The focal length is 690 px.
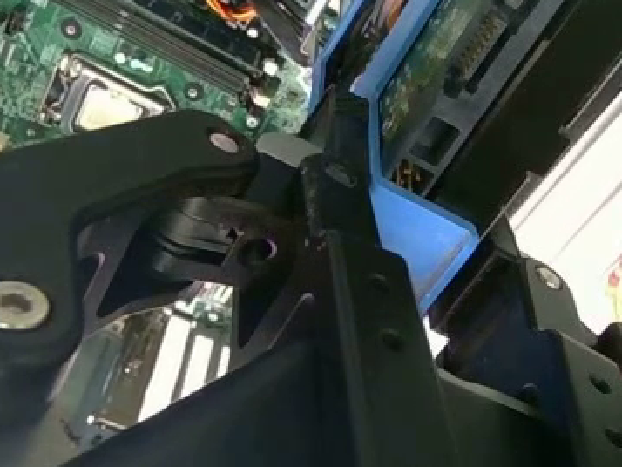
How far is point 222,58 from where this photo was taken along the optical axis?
39.1 cm

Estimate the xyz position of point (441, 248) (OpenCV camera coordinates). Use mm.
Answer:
(25, 3, 133)

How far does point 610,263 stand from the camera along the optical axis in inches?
19.57

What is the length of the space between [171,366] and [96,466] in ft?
1.392

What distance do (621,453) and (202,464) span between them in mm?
51

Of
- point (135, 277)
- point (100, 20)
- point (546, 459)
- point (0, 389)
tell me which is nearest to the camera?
point (0, 389)

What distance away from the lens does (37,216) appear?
83 mm

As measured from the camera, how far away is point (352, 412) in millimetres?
73

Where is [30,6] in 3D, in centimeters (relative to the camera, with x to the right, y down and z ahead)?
(-15.6, -12.7, 38.8)

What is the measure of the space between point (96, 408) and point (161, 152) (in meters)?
0.364

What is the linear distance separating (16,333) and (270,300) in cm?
4.9

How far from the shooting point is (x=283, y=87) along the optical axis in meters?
0.408

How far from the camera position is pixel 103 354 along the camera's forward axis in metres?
0.458

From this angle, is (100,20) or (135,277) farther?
(100,20)

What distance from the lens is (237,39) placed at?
0.379 metres

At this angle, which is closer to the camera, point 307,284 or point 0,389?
point 0,389

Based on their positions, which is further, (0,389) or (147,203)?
(147,203)

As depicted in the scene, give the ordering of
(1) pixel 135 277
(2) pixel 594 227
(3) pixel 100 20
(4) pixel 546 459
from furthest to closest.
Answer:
(2) pixel 594 227 → (3) pixel 100 20 → (1) pixel 135 277 → (4) pixel 546 459

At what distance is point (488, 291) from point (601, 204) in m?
0.376

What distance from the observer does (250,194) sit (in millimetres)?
119

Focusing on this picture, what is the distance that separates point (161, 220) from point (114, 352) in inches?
14.90

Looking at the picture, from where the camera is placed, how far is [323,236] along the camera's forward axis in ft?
0.329

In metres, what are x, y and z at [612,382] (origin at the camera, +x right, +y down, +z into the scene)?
(0.043, 0.021, 0.097)
